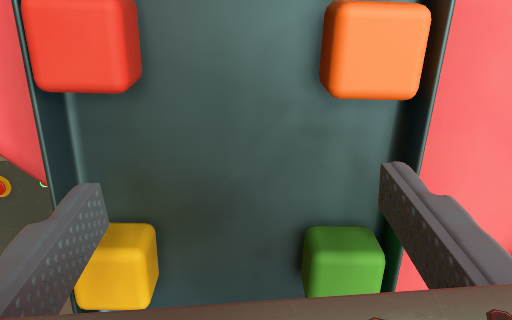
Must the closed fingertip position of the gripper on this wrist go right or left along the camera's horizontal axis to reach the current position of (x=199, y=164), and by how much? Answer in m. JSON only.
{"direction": "left", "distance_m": 0.025}

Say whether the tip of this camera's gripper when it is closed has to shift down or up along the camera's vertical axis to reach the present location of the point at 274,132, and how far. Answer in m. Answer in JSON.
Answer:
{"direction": "up", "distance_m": 0.028}

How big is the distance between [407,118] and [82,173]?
175 mm

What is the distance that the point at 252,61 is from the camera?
0.650 feet

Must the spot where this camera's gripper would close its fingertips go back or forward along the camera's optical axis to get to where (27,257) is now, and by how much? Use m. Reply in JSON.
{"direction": "back", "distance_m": 0.049}

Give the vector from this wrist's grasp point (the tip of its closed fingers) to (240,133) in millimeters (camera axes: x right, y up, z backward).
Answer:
(-3, 28, -50)

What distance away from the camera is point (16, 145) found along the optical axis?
216mm

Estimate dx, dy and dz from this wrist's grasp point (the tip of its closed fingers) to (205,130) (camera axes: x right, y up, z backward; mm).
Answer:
(-21, 29, -49)

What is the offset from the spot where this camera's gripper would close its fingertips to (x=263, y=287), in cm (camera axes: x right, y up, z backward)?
(1.0, -6.7, -9.0)

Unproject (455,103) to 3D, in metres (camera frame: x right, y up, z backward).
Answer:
(0.105, 0.030, -0.211)

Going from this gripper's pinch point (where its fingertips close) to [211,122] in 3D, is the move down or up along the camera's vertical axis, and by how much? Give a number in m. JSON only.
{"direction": "up", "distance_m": 0.033}

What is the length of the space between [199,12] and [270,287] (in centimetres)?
16.7

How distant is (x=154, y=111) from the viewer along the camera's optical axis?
0.207m

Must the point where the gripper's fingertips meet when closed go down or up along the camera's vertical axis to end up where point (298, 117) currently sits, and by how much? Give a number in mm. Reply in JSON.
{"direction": "up", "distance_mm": 36}

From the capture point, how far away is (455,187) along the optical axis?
0.231 metres

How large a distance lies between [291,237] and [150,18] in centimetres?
14.2

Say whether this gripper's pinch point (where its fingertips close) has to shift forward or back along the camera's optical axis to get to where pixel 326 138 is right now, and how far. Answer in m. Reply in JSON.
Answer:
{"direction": "forward", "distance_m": 0.052}

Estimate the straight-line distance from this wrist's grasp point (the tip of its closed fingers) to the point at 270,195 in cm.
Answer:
6.6

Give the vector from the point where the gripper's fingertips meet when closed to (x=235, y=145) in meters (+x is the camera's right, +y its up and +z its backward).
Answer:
(-0.005, 0.022, -0.052)

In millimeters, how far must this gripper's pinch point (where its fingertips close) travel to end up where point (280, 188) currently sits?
66
